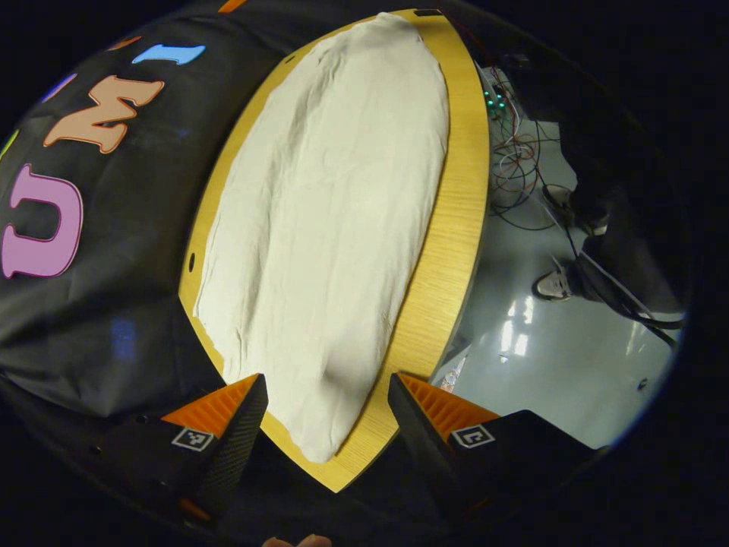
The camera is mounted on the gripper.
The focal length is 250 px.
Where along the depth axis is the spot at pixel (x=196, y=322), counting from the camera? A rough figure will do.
about 42 centimeters
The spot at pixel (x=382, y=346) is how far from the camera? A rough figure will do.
about 15 centimeters
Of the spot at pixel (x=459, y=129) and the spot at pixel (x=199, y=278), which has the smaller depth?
the spot at pixel (x=459, y=129)
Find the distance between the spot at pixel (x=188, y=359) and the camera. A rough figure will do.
about 59 centimeters
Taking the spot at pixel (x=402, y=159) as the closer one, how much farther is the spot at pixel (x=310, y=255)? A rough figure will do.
about 5 centimeters
